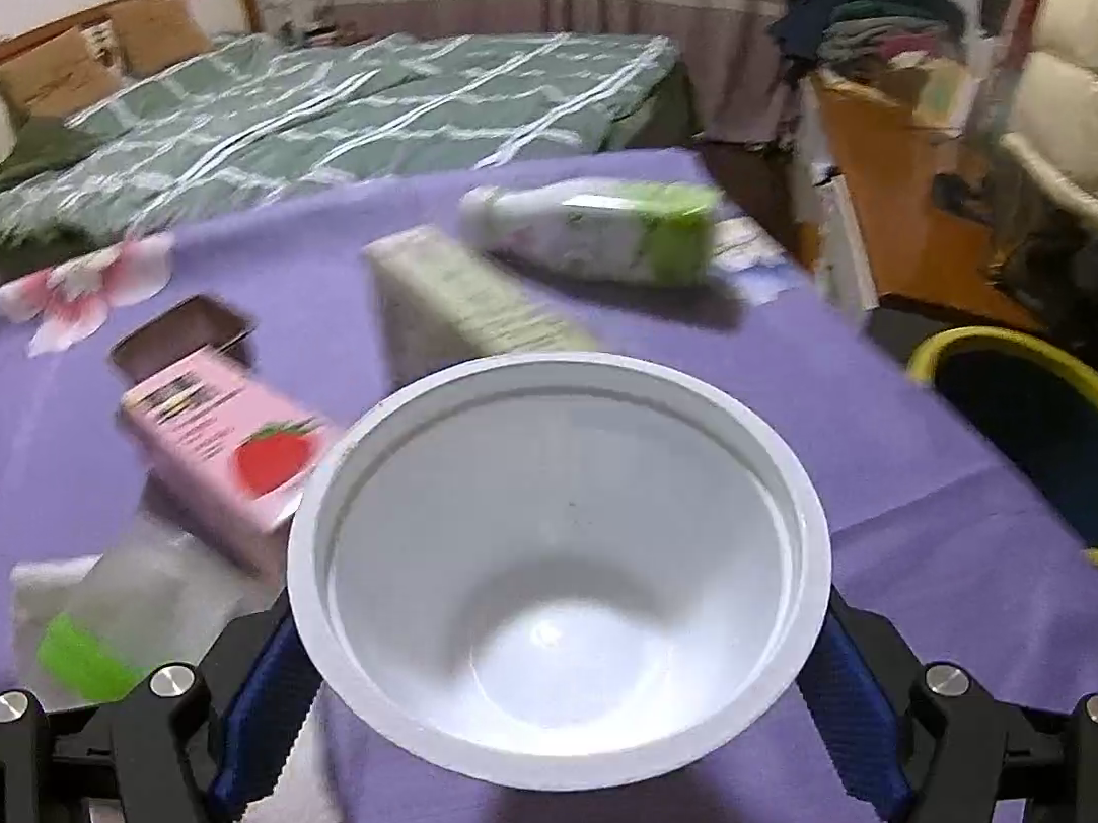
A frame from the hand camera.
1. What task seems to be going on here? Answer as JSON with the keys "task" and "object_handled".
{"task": "picking up or moving a bowl over a table", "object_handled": "white bowl"}
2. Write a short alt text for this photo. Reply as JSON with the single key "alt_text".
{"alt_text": "A gripper holding a white bowl above a purple tablecloth with cartons and a bottle, in a bedroom"}
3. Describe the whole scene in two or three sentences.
A gripper with dark jaws holds a white bowl over a table covered with a purple, flower-patterned cloth. A pink carton with a red fruit picture, a pale green carton and a white-and-green bottle lie on the cloth. Behind the table are a bed with a green and white patterned cover, a yellow-rimmed bin and some household clutter.
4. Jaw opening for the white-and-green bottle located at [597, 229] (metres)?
0.058 m
